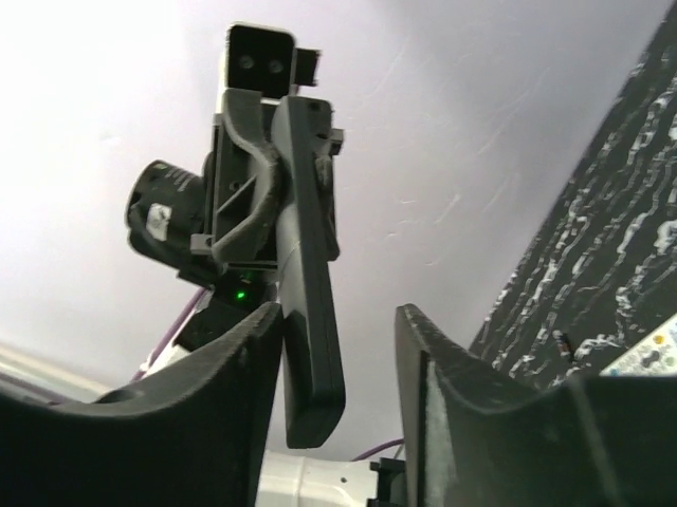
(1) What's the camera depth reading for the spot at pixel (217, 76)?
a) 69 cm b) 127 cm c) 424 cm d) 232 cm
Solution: a) 69 cm
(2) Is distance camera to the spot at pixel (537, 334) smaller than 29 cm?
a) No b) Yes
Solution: a) No
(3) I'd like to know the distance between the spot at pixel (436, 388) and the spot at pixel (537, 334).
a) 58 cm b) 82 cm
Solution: a) 58 cm
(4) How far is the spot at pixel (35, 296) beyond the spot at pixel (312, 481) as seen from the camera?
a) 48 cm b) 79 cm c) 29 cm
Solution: c) 29 cm
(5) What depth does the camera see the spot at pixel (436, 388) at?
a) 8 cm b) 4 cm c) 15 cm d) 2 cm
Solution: a) 8 cm
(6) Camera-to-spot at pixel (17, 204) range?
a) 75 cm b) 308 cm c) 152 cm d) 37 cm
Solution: a) 75 cm
